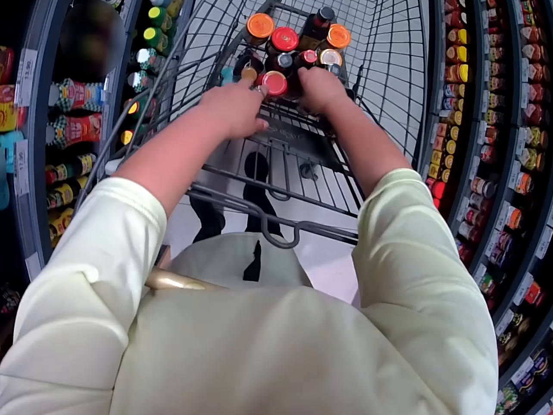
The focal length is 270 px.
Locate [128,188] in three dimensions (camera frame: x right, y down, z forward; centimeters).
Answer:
(-11.5, -1.5, 18.2)

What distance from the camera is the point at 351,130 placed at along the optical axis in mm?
367

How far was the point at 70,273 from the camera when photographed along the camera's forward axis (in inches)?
5.10

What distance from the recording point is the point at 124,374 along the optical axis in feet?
0.44

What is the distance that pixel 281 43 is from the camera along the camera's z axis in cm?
54.4

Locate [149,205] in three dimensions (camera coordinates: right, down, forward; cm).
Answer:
(-10.1, -0.1, 19.3)

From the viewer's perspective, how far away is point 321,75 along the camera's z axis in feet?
1.42

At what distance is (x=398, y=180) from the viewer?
29.1cm

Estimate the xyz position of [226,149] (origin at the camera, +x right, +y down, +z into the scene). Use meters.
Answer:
(-0.224, -0.264, 1.156)

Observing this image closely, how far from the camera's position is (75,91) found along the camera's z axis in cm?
42.0

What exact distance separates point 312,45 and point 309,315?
627mm

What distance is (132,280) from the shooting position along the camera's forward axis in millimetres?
177

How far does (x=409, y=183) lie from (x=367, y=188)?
6.4 centimetres

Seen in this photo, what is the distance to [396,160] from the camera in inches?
12.57
